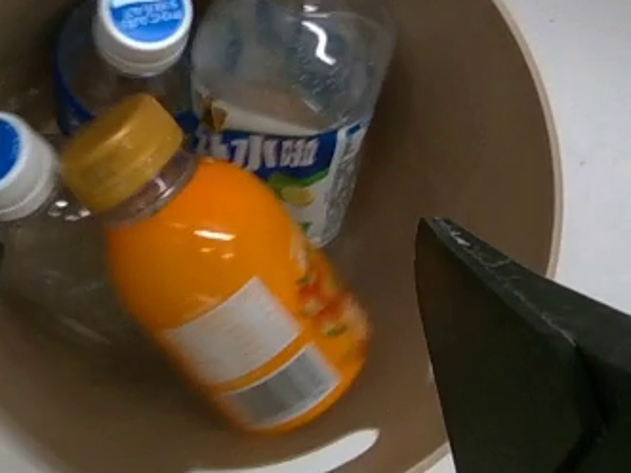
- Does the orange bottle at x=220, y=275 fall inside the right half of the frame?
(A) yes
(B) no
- B
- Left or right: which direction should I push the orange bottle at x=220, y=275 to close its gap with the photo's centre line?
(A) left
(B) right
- B
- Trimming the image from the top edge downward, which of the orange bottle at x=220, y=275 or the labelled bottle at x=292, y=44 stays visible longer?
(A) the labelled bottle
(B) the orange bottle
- B
